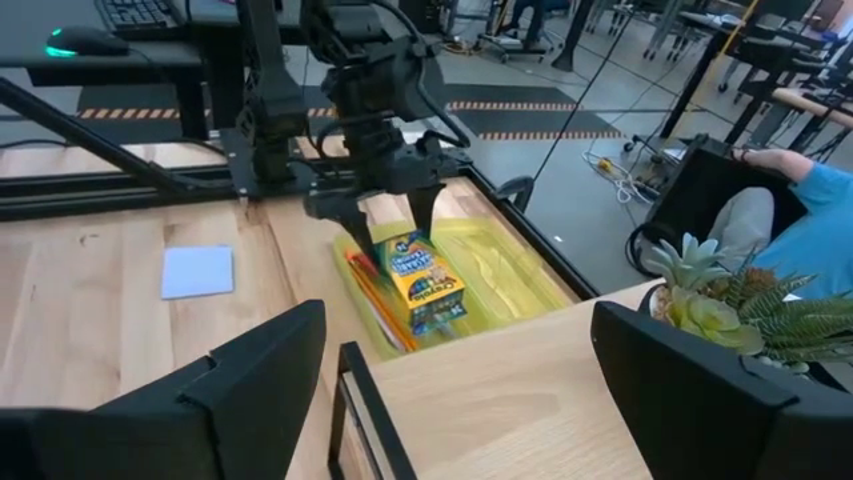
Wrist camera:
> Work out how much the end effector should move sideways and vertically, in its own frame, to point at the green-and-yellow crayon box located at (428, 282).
0.5 cm left, 15.7 cm down.
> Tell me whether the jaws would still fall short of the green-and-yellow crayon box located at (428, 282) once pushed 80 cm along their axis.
Nope.
